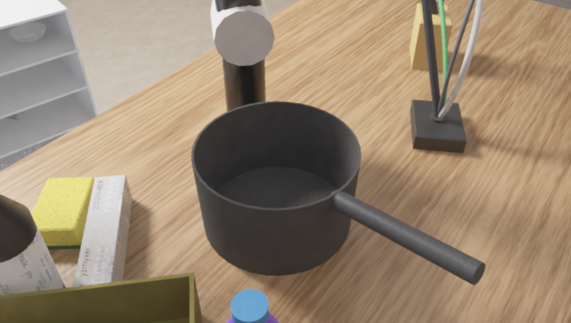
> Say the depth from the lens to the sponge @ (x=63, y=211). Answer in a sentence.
I'd say 633 mm.
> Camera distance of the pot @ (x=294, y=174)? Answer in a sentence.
The depth is 734 mm.
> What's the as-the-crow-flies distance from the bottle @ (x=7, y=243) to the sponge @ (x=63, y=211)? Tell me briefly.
Approximately 157 mm.
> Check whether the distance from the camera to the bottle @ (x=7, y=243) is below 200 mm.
no
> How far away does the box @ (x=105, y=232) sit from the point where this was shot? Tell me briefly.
Maybe 598 mm.
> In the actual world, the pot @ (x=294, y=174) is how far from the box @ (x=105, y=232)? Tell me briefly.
~268 mm
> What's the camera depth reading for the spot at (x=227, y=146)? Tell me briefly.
Approximately 687 mm.
